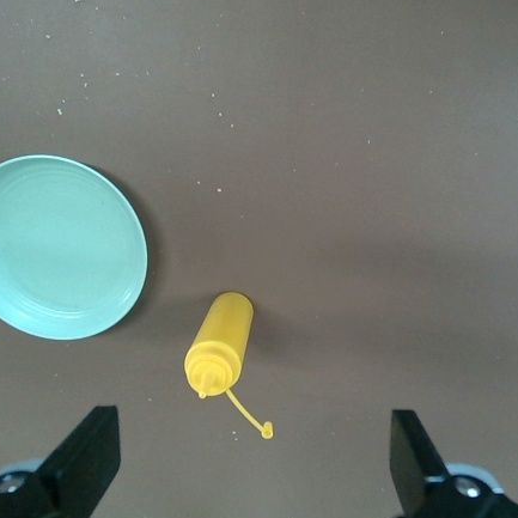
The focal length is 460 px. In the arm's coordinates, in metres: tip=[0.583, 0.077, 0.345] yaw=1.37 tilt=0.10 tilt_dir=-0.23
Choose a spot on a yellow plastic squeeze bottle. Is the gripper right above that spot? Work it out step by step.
Yellow plastic squeeze bottle: pixel (217, 353)
Where the gripper would land: (277, 237)
Gap right in the image: about -0.048 m
Gap up in the image: about -0.070 m
Image right, in the arm's axes = (cos(yaw), sin(yaw)) = (cos(1.37), sin(1.37)) = (0.199, 0.980)
Image up, in the arm's axes = (-sin(yaw), cos(yaw)) = (-0.980, 0.199)
Move = gap right * image right + gap up * image up = -0.048 * (0.199, 0.980) + (-0.070) * (-0.980, 0.199) = (0.059, -0.061) m
New position = tip + move = (0.583, 0.077) + (0.059, -0.061) = (0.642, 0.016) m
Distance to move = sqrt(0.059^2 + (-0.061)^2) = 0.085 m
Lined up (within 0.02 m)? 0.085 >= 0.02, so no
